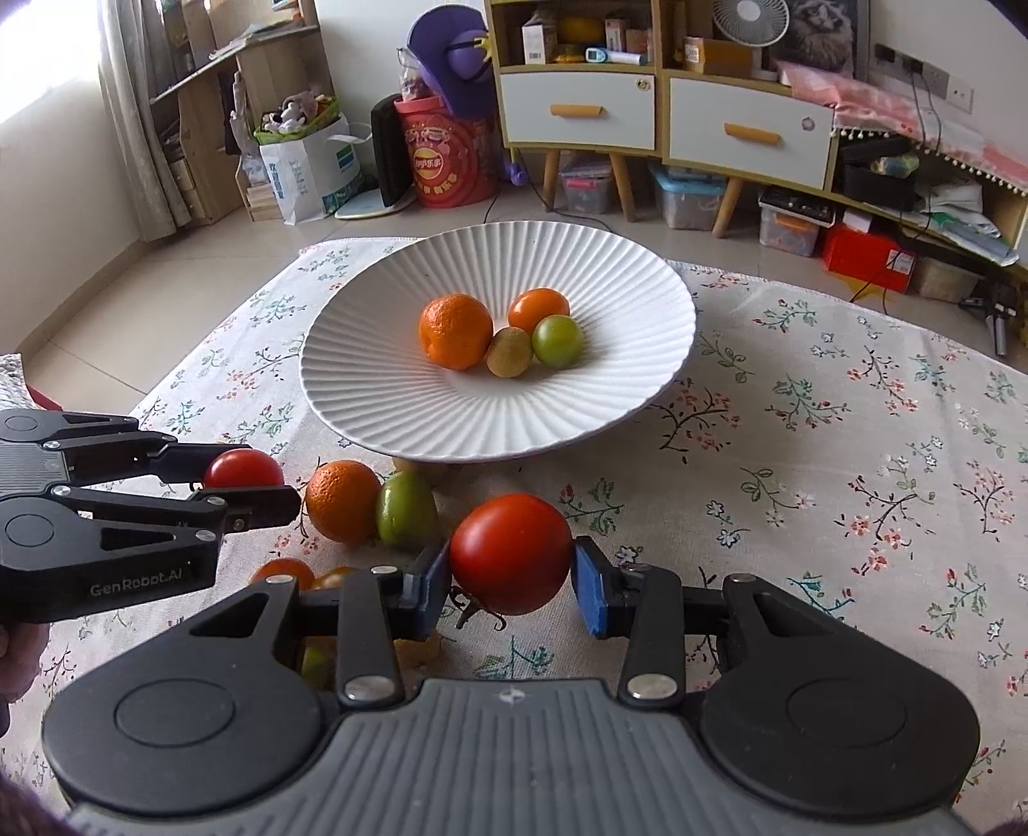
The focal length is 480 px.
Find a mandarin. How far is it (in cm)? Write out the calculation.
Position in the image: (455, 326)
Edge pixels: (455, 294), (455, 370)
Span in the image = 370 - 294 = 76 px
Real span ≈ 4.0 cm
Distance = focal length · real span / span in the image = 480 · 4.0 / 76 = 25.3 cm
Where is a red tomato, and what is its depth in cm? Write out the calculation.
Position in the image: (512, 550)
Edge pixels: (475, 598), (552, 506)
Span in the image = √((552 - 475)² + (598 - 506)²) = 120 px
Real span ≈ 3.3 cm
Distance = focal length · real span / span in the image = 480 · 3.3 / 120 = 13.2 cm
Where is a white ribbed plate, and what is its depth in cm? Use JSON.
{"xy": [369, 381], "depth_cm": 23.7}
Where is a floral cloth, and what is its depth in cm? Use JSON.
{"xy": [826, 448], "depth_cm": 20.8}
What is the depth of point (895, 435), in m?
0.205
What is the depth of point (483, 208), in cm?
119.6
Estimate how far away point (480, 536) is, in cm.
12.7
